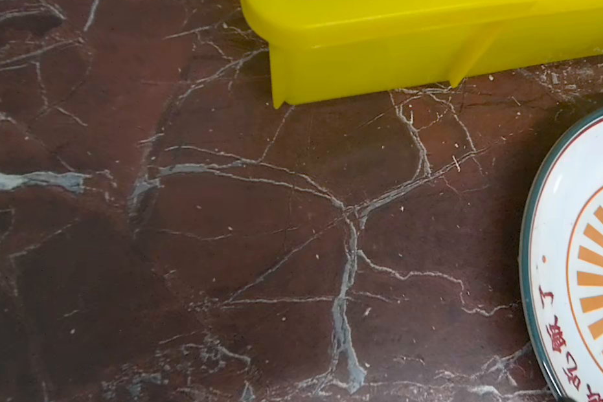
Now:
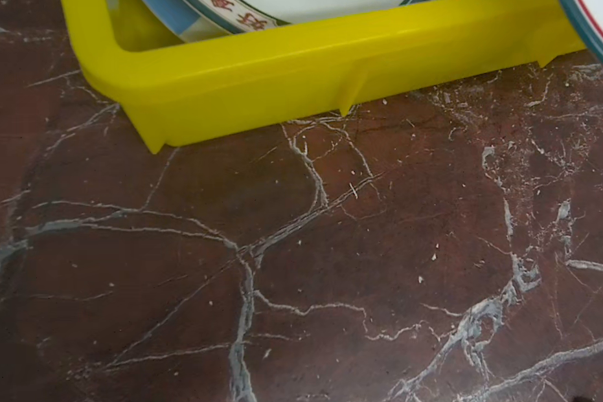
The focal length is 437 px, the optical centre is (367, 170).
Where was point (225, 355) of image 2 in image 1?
[328, 307]
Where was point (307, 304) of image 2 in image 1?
[406, 269]
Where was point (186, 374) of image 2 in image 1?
[292, 320]
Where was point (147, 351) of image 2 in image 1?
[259, 294]
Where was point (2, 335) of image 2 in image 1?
[136, 262]
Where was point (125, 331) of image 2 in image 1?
[240, 273]
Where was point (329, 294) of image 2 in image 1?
[429, 263]
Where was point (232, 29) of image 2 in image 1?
out of view
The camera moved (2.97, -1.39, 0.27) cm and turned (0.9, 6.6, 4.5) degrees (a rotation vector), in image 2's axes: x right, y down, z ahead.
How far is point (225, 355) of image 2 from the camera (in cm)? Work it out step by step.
Same point in image 1: (328, 307)
Lens distortion: small, but non-square pixels can throw off triangulation
Depth ≈ 21.1 cm
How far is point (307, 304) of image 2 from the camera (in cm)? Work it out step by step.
Same point in image 1: (406, 269)
Lens distortion: small, but non-square pixels can throw off triangulation
Depth ≈ 22.8 cm
